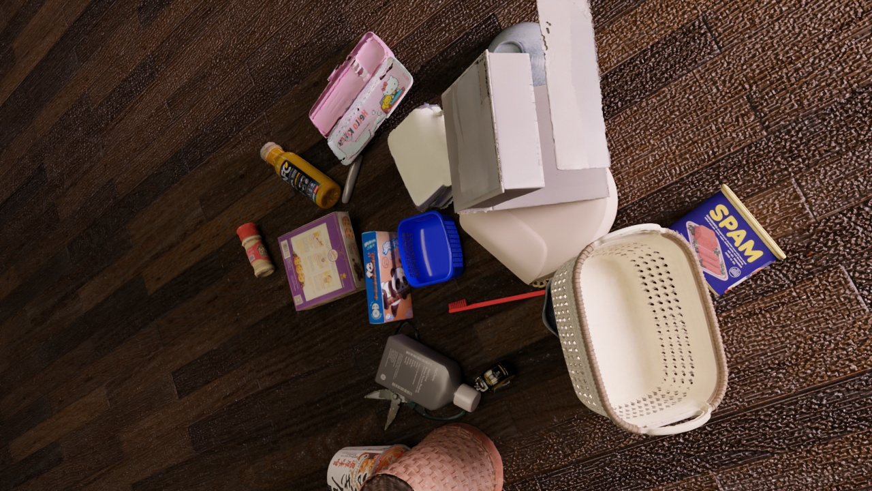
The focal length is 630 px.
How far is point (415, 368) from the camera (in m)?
1.07
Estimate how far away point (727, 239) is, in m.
0.78
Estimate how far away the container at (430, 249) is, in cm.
102.4
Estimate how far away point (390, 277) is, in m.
1.03
